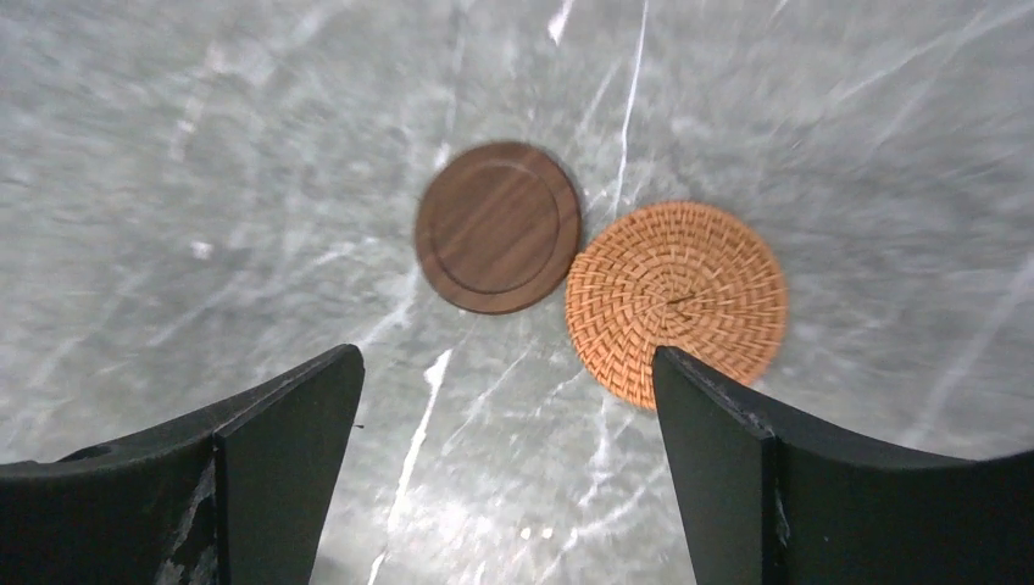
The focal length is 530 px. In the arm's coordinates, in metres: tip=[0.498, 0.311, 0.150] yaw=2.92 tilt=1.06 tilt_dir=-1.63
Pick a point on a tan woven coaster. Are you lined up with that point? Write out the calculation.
Tan woven coaster: at (677, 283)
Spot straight below the gripper: (582, 366)
Offset right in the picture ≈ 0.047 m
Offset up in the picture ≈ 0.038 m
Picture right, in the arm's axes = (cos(yaw), sin(yaw)) = (cos(2.92), sin(2.92)) = (-0.976, 0.220)
Picture up, in the arm's axes = (-sin(yaw), cos(yaw)) = (-0.220, -0.976)
Move = offset right × picture right + offset up × picture up = 0.047 × (-0.976, 0.220) + 0.038 × (-0.220, -0.976) = (-0.054, -0.027) m
Target = tip + move = (0.498, 0.311) + (-0.054, -0.027) = (0.444, 0.284) m
Distance to move = √((-0.054)² + (-0.027)²) = 0.060 m
Lined up (within 0.02 m)? 0.060 ≥ 0.02, so no
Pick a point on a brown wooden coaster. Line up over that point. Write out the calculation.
Brown wooden coaster: at (496, 237)
Spot straight below the gripper: (582, 366)
Offset right in the picture ≈ -0.042 m
Offset up in the picture ≈ 0.066 m
Picture right, in the arm's axes = (cos(yaw), sin(yaw)) = (cos(2.92), sin(2.92)) = (-0.976, 0.220)
Picture up, in the arm's axes = (-sin(yaw), cos(yaw)) = (-0.220, -0.976)
Move = offset right × picture right + offset up × picture up = -0.042 × (-0.976, 0.220) + 0.066 × (-0.220, -0.976) = (0.026, -0.074) m
Target = tip + move = (0.498, 0.311) + (0.026, -0.074) = (0.524, 0.237) m
Distance to move = √(0.026² + (-0.074)²) = 0.078 m
Lined up to begin with (within 0.02 m)? 0.078 ≥ 0.02, so no
